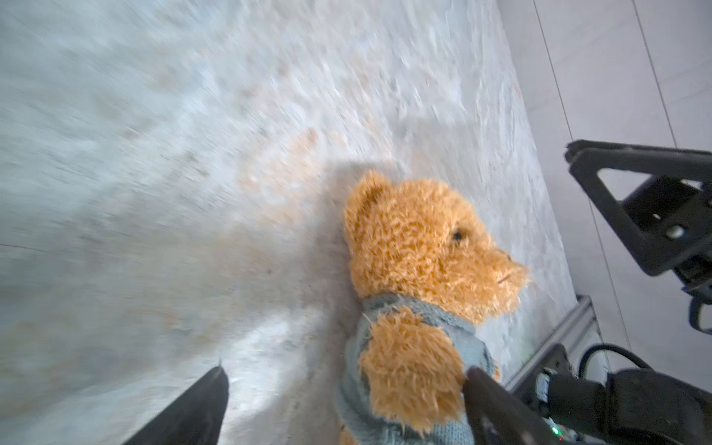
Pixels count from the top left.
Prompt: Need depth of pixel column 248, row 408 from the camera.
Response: 17.0 cm

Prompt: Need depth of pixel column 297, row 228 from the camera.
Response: 21.0 cm

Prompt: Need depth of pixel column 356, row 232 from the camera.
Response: 20.1 cm

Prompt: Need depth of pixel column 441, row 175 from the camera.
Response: 33.4 cm

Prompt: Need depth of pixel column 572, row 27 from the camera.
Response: 51.0 cm

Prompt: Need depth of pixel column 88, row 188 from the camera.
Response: 14.4 cm

